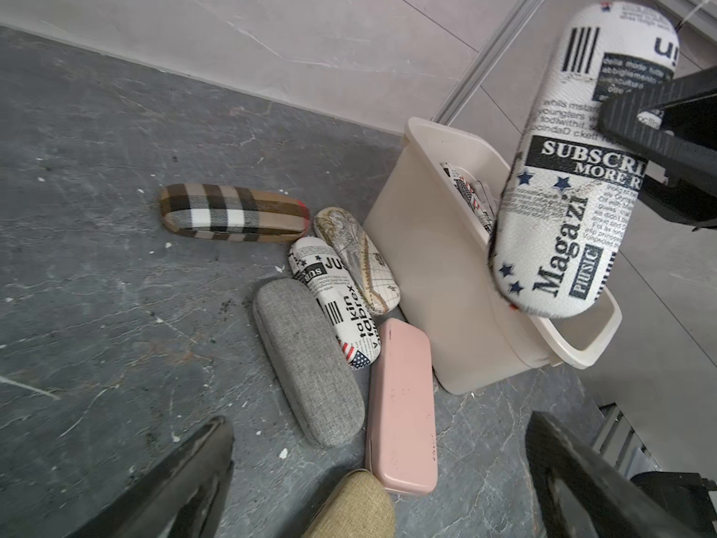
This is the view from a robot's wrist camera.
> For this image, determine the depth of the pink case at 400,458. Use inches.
Roughly 11.5 in
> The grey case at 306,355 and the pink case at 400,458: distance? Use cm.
Roughly 12.6 cm
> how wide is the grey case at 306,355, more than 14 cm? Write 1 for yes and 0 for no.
0
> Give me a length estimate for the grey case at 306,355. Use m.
Roughly 0.159 m
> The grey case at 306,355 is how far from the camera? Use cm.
Roughly 29.4 cm
